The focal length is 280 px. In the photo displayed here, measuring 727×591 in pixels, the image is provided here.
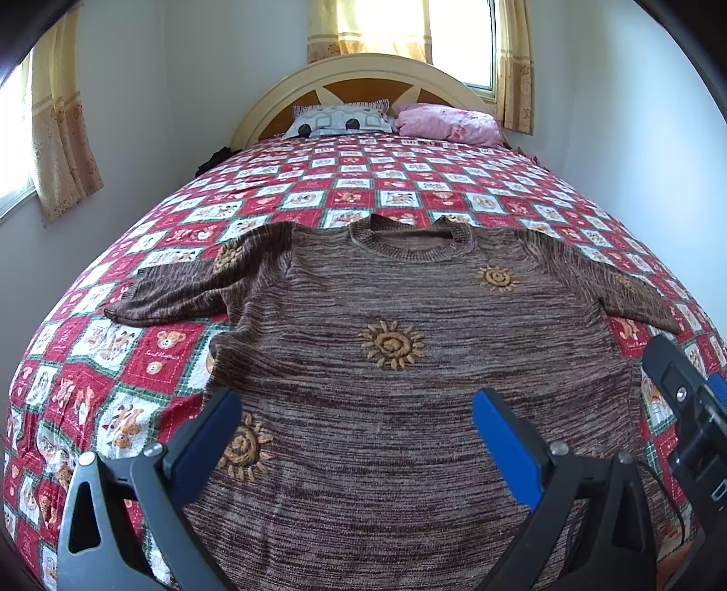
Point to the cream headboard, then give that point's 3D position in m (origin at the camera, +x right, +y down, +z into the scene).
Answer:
[363,73], at (0.050, -1.472, 1.263)

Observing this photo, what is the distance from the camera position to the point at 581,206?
578 millimetres

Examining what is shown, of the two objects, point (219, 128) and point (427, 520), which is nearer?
point (427, 520)

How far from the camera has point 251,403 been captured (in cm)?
20.4

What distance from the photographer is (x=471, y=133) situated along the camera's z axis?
1.146 m

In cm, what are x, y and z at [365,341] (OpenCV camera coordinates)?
(0.8, 2.8, 24.6)

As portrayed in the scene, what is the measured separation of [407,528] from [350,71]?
197.4cm

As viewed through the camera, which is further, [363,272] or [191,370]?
[363,272]

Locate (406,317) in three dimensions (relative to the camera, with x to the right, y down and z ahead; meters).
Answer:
(0.049, 0.007, 0.265)

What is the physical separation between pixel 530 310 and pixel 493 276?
67 mm

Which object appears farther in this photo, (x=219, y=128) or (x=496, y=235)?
(x=219, y=128)

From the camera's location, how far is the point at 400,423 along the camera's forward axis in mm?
190

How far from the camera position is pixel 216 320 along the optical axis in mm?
283

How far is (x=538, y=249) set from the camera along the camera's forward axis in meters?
0.331

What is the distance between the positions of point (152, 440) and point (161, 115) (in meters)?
2.077

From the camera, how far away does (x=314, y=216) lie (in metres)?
0.467

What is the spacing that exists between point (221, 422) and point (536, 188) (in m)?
0.941

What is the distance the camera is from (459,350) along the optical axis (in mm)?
232

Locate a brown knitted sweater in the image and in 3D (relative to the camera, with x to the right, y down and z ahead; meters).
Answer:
[409,318], at (0.051, 0.008, 0.265)

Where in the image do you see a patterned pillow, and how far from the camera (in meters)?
(341, 118), 1.268 meters

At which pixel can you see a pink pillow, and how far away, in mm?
(445,122), 1158 mm
